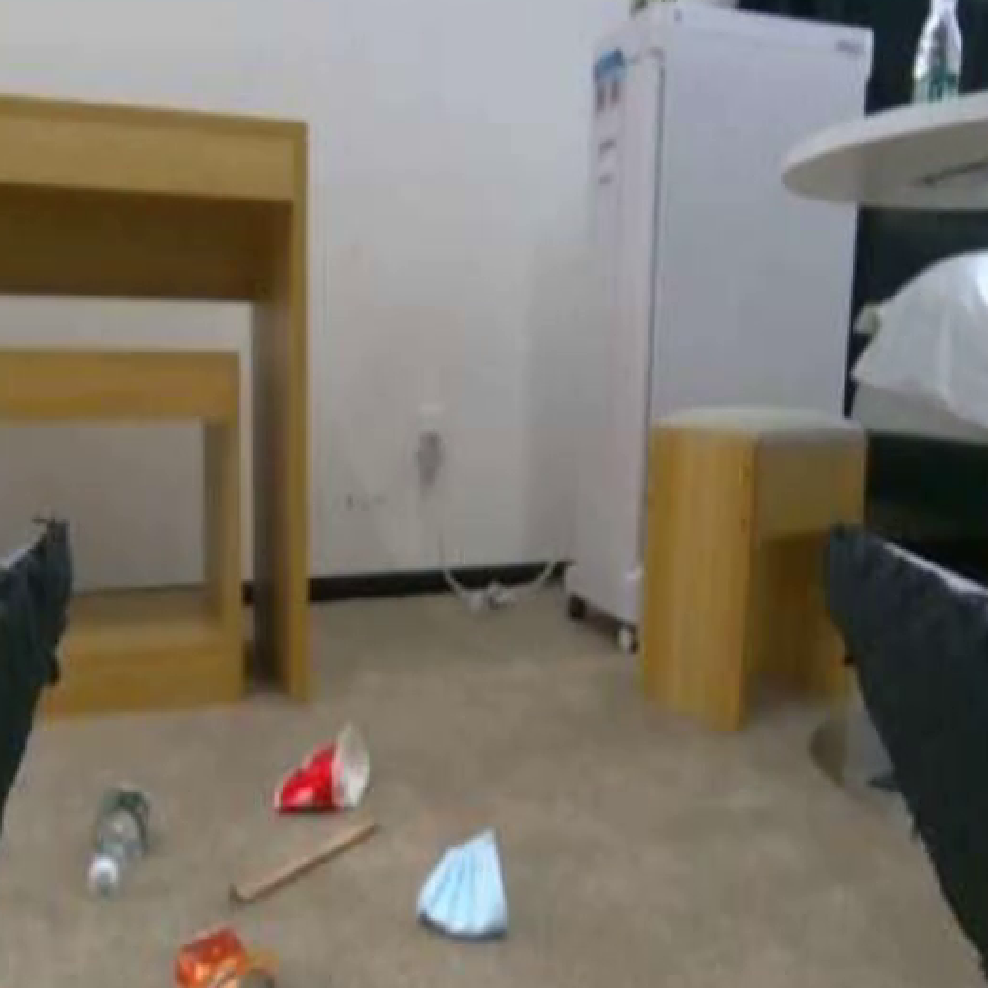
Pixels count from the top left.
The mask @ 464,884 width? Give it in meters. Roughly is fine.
0.09 m
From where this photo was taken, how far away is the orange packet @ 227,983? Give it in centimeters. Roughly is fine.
84 cm, roughly.
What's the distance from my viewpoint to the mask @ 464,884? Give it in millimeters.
998 mm or so.
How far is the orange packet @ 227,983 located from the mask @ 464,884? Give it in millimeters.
About 284 mm.
